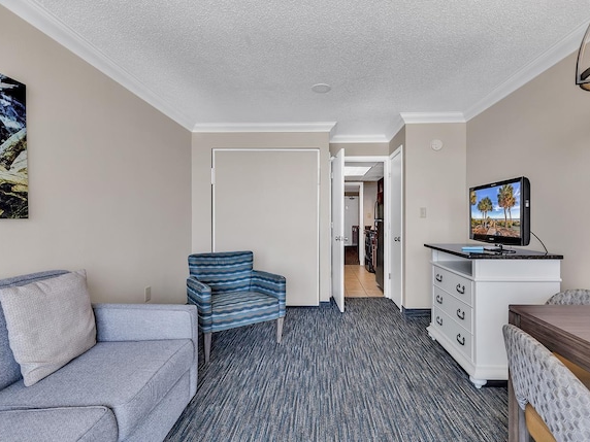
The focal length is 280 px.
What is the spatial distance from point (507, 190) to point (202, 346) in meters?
2.94

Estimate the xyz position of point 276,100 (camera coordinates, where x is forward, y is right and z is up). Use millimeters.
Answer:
(2937, -179, 1264)

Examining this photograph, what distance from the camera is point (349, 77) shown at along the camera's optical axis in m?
2.43

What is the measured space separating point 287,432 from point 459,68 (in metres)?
2.91

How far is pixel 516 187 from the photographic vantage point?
6.62ft

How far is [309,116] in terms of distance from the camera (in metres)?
3.38

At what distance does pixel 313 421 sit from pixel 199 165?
3.15m

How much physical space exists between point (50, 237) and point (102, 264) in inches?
19.1

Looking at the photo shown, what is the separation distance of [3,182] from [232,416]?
5.99 ft

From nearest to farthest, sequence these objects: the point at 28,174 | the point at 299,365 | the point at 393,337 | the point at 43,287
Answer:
the point at 43,287 → the point at 28,174 → the point at 299,365 → the point at 393,337

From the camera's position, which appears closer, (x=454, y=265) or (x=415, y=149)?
(x=454, y=265)

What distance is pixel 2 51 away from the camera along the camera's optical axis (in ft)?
5.15

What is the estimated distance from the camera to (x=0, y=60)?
5.12 feet

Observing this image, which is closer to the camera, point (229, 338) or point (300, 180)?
point (229, 338)

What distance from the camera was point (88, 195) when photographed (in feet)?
6.98

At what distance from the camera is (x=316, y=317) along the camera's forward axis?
3.38 metres

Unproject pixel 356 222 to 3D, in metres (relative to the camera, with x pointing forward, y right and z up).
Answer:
(10.56, 2.38, -0.04)

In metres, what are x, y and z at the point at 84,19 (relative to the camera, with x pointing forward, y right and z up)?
(1.81, -1.31, 1.26)

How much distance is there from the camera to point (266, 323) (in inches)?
126

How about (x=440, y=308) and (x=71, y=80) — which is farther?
(x=440, y=308)

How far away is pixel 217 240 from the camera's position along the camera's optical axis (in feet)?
12.3

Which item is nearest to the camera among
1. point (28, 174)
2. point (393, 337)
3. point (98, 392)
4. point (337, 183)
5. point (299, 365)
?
point (98, 392)

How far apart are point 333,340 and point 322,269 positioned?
1.09 m
